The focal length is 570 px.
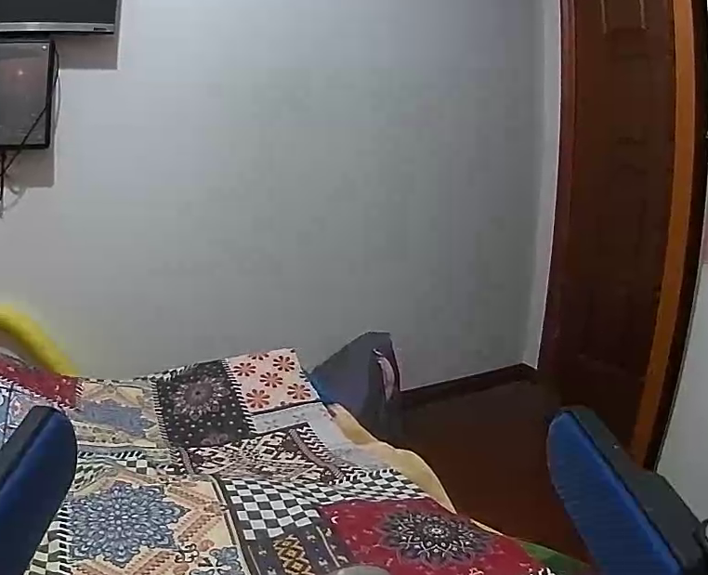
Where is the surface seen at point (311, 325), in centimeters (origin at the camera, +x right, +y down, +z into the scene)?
(-13.7, 12.5, 186.7)

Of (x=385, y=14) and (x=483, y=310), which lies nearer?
(x=385, y=14)

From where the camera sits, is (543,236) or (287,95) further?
(543,236)

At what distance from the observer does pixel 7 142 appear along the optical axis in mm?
1220

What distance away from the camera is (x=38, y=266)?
54.76 inches

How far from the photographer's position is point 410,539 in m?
0.518

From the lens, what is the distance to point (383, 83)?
5.931 ft

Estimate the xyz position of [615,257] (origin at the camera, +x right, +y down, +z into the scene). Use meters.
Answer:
(0.978, -0.099, 1.974)

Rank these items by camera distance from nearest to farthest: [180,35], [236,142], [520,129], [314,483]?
[314,483] → [180,35] → [236,142] → [520,129]

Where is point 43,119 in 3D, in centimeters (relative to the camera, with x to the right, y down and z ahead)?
(-79.0, -42.3, 125.7)

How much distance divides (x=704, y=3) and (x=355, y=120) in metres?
1.129

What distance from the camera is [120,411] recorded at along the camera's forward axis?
880 millimetres

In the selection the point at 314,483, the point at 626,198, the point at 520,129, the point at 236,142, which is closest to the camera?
the point at 314,483

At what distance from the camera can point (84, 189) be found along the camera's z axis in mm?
1411

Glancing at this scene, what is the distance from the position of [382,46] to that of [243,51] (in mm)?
487

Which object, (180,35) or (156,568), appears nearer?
(156,568)

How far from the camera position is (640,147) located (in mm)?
1821

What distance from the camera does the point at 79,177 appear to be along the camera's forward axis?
139.9 cm

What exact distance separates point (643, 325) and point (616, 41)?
1053 millimetres

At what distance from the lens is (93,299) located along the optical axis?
1489 millimetres

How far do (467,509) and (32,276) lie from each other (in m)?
1.407

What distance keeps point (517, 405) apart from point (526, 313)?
414mm

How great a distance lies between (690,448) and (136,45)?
1.777 m
